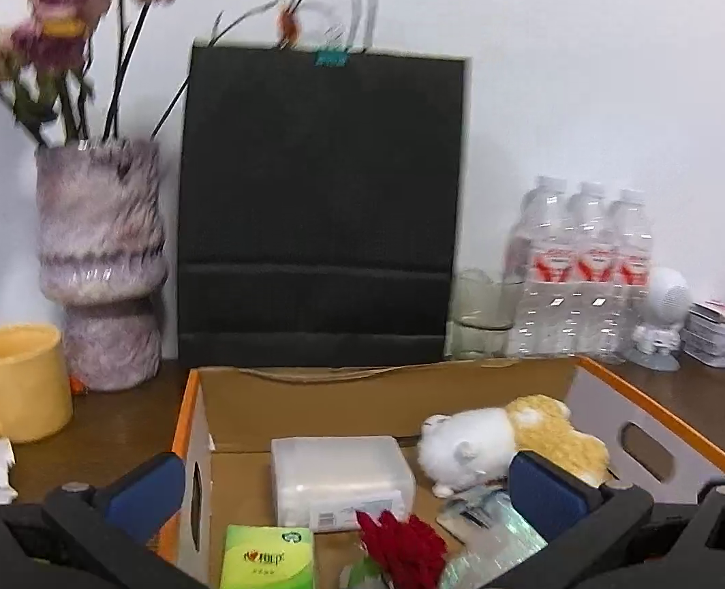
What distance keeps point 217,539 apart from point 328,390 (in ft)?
0.466

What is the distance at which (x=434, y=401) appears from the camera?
1.313ft

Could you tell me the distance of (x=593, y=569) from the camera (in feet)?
0.214

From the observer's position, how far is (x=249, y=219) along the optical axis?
43.7 centimetres

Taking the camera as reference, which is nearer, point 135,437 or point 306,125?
point 135,437

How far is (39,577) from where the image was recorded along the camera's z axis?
0.175 feet

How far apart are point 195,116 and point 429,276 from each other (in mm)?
256

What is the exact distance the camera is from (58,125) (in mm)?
396

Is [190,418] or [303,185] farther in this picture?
[303,185]

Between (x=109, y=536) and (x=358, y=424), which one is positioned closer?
(x=109, y=536)

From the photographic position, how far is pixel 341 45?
20.28 inches

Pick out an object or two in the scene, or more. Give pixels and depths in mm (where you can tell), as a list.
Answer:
- clear plastic case (341, 476)
- red flower (405, 545): 223 mm
- orange-rimmed cardboard box (656, 412): 330 mm
- black paper bag (322, 201): 445 mm
- yellow mug (9, 382): 332 mm
- green tissue pack (268, 560): 240 mm

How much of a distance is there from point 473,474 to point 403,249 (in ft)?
0.710

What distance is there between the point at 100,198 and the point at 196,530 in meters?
0.299

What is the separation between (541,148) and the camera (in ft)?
1.915

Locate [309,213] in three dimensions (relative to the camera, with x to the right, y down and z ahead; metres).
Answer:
(-0.047, -0.072, 0.445)

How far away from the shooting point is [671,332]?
622 mm

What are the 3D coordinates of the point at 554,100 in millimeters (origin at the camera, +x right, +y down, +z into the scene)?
(237, -243, 570)
